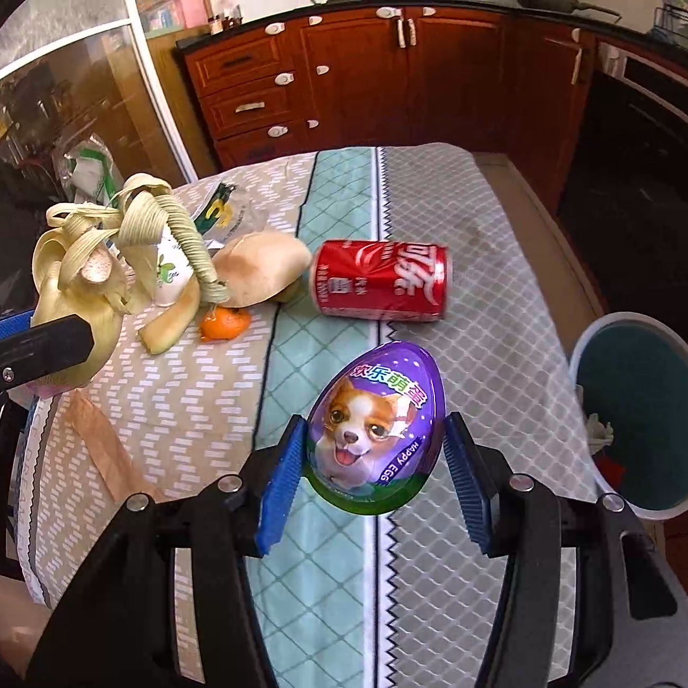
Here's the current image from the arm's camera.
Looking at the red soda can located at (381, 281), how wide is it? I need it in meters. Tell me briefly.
Maybe 0.056 metres.
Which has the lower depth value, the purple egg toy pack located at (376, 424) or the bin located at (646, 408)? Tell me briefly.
The purple egg toy pack sits closer.
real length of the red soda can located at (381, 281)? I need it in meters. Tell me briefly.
close to 0.093 metres
